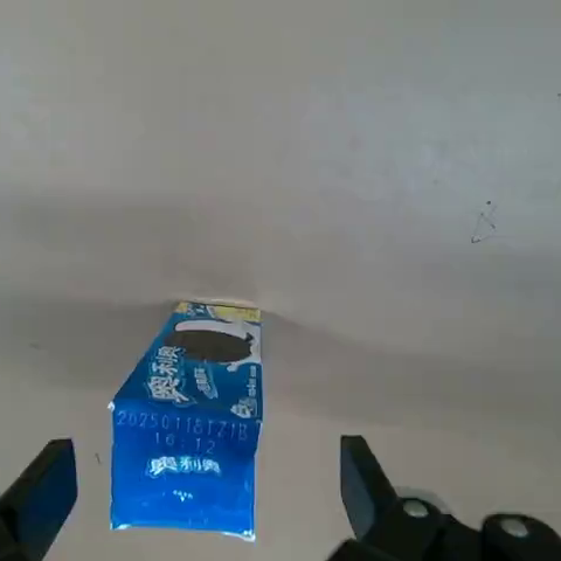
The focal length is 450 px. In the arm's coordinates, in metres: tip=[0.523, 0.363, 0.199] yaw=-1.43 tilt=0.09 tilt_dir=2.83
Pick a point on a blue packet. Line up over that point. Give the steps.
Blue packet: pixel (186, 409)
Where the gripper would land: (220, 392)
Gap right in the picture ≈ -0.012 m
Gap up in the picture ≈ 0.000 m
Picture right, in the arm's axes = (cos(yaw), sin(yaw)) = (cos(-1.43), sin(-1.43)) = (0.140, -0.990)
Picture up, in the arm's axes = (-sin(yaw), cos(yaw)) = (0.990, 0.140)
Move = gap right * picture right + gap up * picture up = -0.012 * (0.140, -0.990) + 0.000 * (0.990, 0.140) = (-0.002, 0.012) m
Target = tip + move = (0.523, 0.363) + (-0.002, 0.012) = (0.521, 0.375) m
Distance to move = sqrt((-0.002)^2 + 0.012^2) = 0.012 m
Lined up before the move (within 0.02 m)? 0.012 < 0.02, so yes
